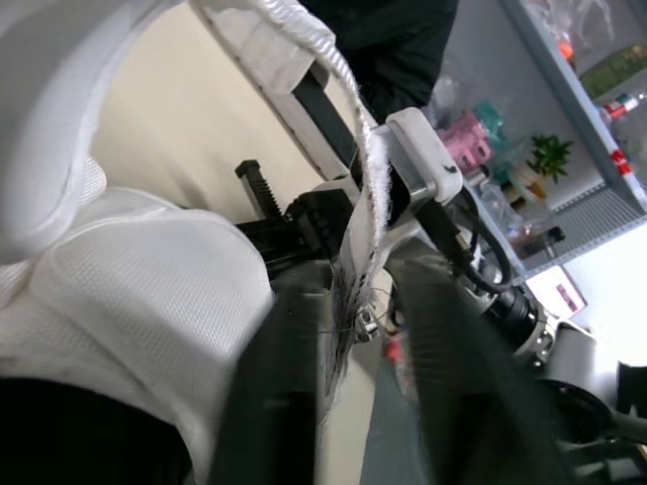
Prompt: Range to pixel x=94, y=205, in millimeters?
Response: Close to 135 mm.

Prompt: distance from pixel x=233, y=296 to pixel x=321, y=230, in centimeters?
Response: The distance is about 7.9 cm.

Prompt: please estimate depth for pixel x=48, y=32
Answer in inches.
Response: Approximately 2.5 in.

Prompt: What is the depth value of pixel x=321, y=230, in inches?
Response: Pixel x=321, y=230 sits about 7.9 in away.

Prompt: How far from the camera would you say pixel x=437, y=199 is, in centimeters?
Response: Its depth is about 18.2 cm.

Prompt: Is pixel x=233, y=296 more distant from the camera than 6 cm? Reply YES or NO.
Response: YES

